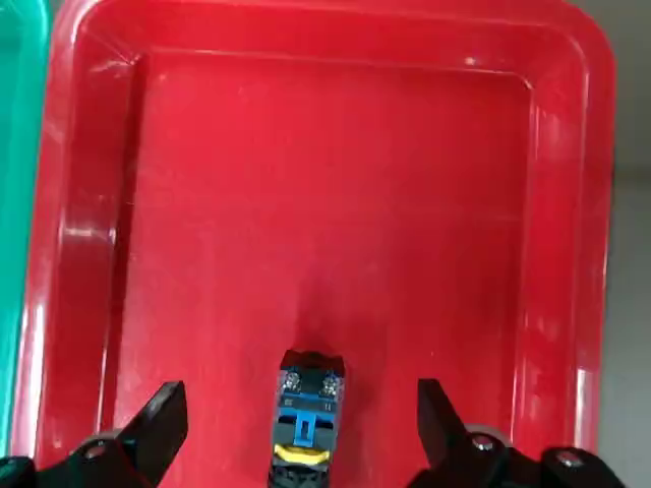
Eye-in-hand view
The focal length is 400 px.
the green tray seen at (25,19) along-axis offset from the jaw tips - 4.8 centimeters
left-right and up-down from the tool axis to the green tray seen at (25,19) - 13.4 centimeters to the left, then 15.7 centimeters up
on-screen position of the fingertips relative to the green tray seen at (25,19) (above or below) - below
